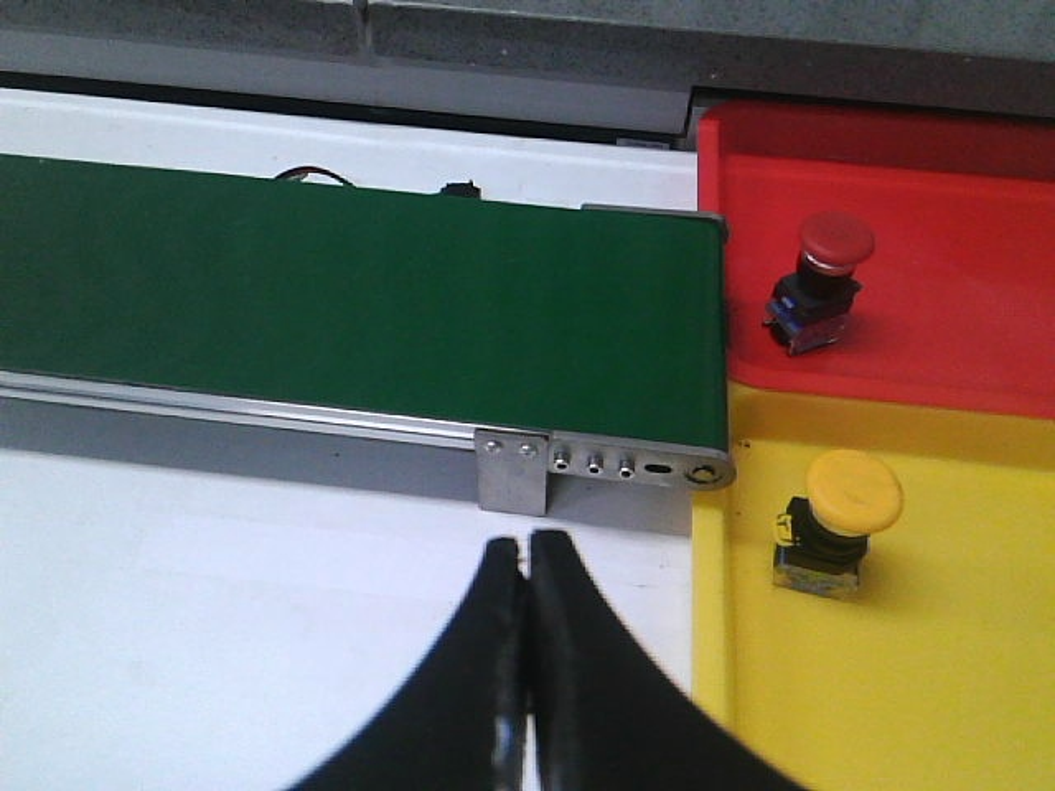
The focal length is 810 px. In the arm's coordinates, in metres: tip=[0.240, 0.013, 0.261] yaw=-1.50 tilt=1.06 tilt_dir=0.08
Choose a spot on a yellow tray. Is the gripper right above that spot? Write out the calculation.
Yellow tray: pixel (914, 684)
Where the gripper would land: below the image
Error right in the image ~ 0.154 m
Error up in the image ~ 0.074 m
Image right, in the arm's axes = (cos(yaw), sin(yaw)) = (cos(-1.50), sin(-1.50)) = (0.071, -0.997)
Image up, in the arm's axes = (-sin(yaw), cos(yaw)) = (0.997, 0.071)
Move = error right * image right + error up * image up = 0.154 * (0.071, -0.997) + 0.074 * (0.997, 0.071) = (0.085, -0.148) m
Target = tip + move = (0.240, 0.013) + (0.085, -0.148) = (0.325, -0.135) m
Length of the move = sqrt(0.085**2 + (-0.148)**2) = 0.171 m
Lined up (within 0.02 m)? 0.171 >= 0.02, so no
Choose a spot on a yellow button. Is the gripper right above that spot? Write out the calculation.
Yellow button: pixel (854, 495)
Where the gripper would land: below the image
Error right in the image ~ 0.122 m
Error up in the image ~ 0.123 m
Image right, in the arm's axes = (cos(yaw), sin(yaw)) = (cos(-1.50), sin(-1.50)) = (0.071, -0.997)
Image up, in the arm's axes = (-sin(yaw), cos(yaw)) = (0.997, 0.071)
Move = error right * image right + error up * image up = 0.122 * (0.071, -0.997) + 0.123 * (0.997, 0.071) = (0.131, -0.113) m
Target = tip + move = (0.240, 0.013) + (0.131, -0.113) = (0.371, -0.100) m
Length of the move = sqrt(0.131**2 + (-0.113)**2) = 0.173 m
Lined up (within 0.02 m)? 0.173 >= 0.02, so no
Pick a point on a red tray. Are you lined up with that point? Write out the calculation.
Red tray: pixel (950, 328)
Where the gripper would land: below the image
Error right in the image ~ 0.237 m
Error up in the image ~ 0.277 m
Image right, in the arm's axes = (cos(yaw), sin(yaw)) = (cos(-1.50), sin(-1.50)) = (0.071, -0.997)
Image up, in the arm's axes = (-sin(yaw), cos(yaw)) = (0.997, 0.071)
Move = error right * image right + error up * image up = 0.237 * (0.071, -0.997) + 0.277 * (0.997, 0.071) = (0.293, -0.217) m
Target = tip + move = (0.240, 0.013) + (0.293, -0.217) = (0.533, -0.204) m
Length of the move = sqrt(0.293**2 + (-0.217)**2) = 0.365 m
Lined up (within 0.02 m)? 0.365 >= 0.02, so no
